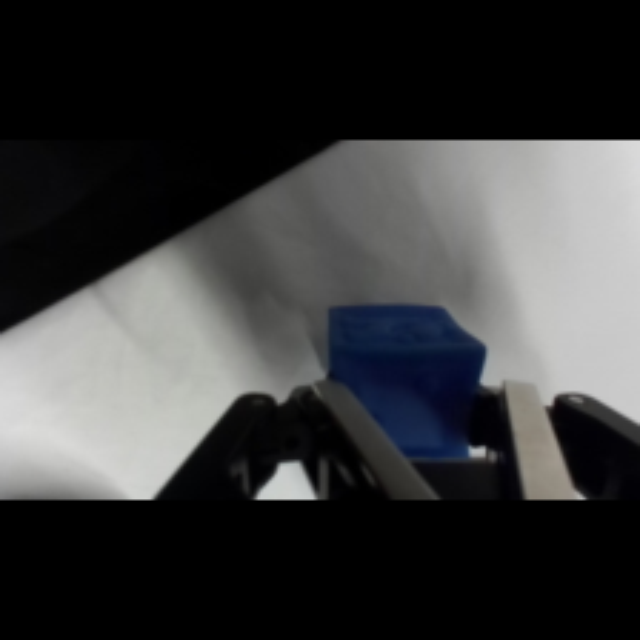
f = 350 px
At what distance from the camera does the spot at (x=290, y=261) appear?
17.7 cm
what is distance between the spot at (x=250, y=210) and the spot at (x=55, y=212)
9.1 cm
In this photo, does the spot at (x=575, y=192) lie less than 30 cm from the point the shot was taken from? Answer yes or no.
yes
How far off is the spot at (x=55, y=212) from whoever took this picture?
16.4 cm
How far away does the spot at (x=250, y=210) sit from the point where this was shot?
17.0 cm
Tell me how far it is between the spot at (x=290, y=261) and the spot at (x=584, y=315).
15.9 cm
Is the spot at (x=584, y=315) nearer than 40 cm to the camera or not? Answer yes or no.
yes
